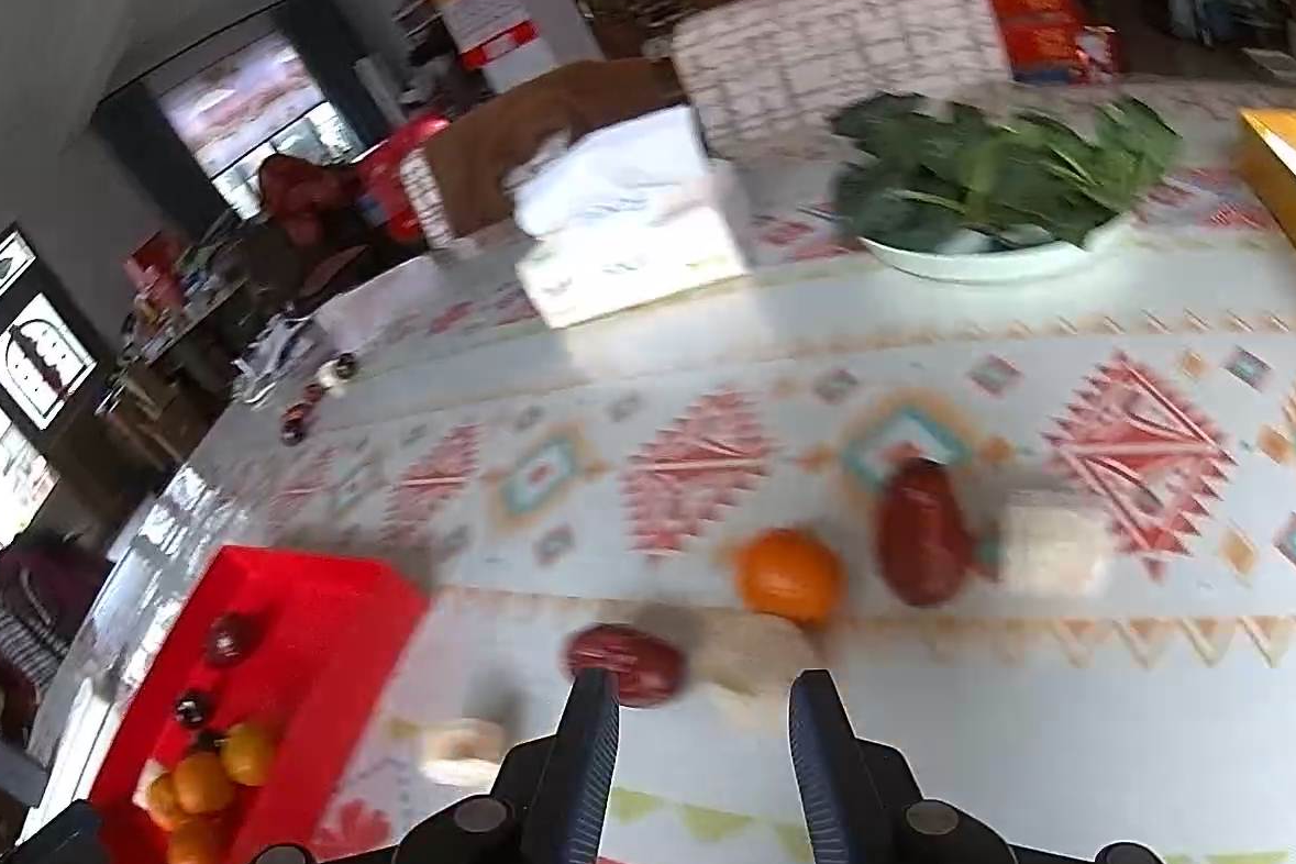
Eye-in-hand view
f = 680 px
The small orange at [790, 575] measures 3 cm across.
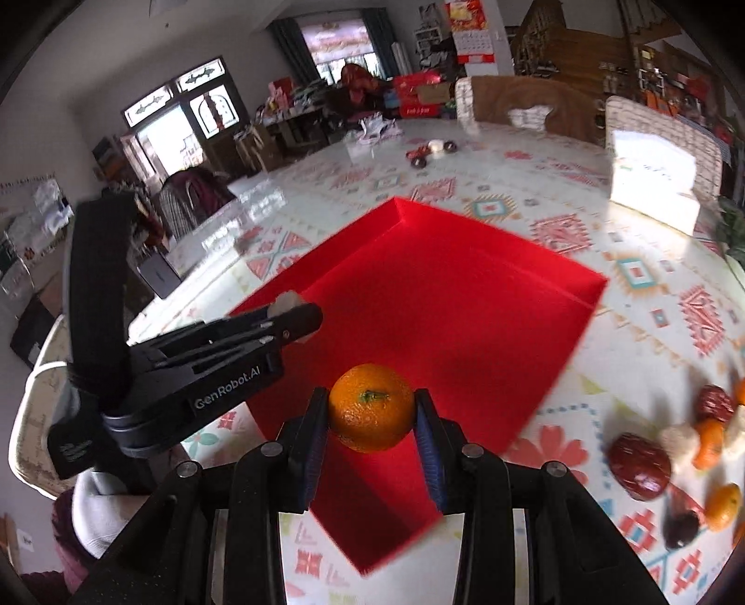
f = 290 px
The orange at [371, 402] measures 3 cm across.
